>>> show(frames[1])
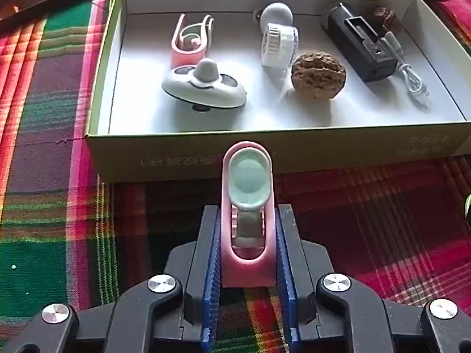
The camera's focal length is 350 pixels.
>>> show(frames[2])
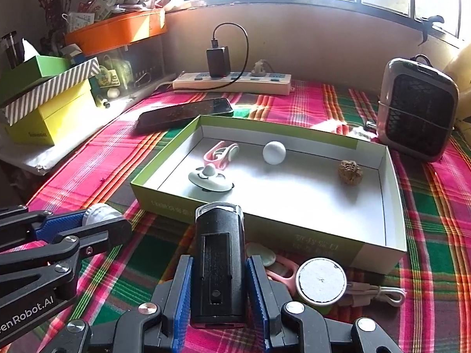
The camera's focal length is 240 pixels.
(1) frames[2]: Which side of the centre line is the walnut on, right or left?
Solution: right
